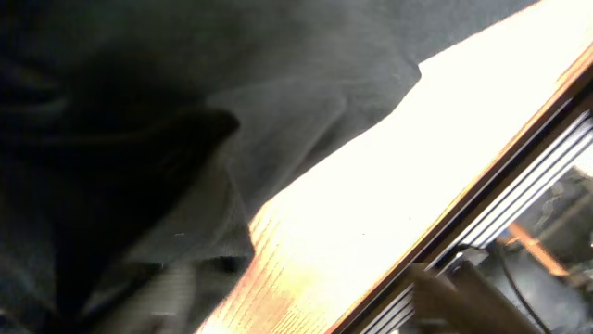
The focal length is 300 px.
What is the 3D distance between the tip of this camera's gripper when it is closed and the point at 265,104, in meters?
0.065

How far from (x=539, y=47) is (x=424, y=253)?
0.575ft

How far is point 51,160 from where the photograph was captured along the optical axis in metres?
0.101

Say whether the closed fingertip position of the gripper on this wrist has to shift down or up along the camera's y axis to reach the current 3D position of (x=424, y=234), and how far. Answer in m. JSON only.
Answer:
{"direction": "down", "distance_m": 0.023}

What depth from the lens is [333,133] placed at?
0.144 metres

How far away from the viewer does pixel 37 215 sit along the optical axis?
100mm

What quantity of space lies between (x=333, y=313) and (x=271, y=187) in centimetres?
18.4

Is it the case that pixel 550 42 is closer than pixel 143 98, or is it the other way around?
pixel 143 98

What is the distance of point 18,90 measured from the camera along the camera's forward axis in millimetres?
88

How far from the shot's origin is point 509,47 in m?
0.166

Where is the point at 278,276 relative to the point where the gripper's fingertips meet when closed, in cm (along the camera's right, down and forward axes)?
(-1.2, 4.3, 11.7)

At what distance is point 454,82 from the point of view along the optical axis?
0.165 meters

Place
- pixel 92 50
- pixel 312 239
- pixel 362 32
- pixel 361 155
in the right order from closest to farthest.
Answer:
pixel 92 50 → pixel 362 32 → pixel 361 155 → pixel 312 239

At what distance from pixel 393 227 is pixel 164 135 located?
0.595 feet

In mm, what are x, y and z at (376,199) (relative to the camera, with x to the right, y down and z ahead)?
(53, 21, 202)

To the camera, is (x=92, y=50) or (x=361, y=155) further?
(x=361, y=155)

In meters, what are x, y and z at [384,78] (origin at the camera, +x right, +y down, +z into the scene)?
(0.039, -0.040, 0.135)

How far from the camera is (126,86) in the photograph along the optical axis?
98 millimetres

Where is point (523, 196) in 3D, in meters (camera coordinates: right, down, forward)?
(0.189, 0.024, 0.249)

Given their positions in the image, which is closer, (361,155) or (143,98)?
(143,98)

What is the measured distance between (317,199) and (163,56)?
0.373ft

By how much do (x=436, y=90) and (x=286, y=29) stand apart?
0.099 m

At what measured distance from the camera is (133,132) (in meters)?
0.107

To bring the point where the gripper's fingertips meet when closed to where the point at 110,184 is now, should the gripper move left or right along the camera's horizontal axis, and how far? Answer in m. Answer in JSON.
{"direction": "left", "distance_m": 0.069}

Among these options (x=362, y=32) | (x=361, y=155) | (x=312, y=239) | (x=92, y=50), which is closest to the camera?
(x=92, y=50)

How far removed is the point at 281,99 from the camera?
0.121m

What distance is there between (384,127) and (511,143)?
0.127 meters
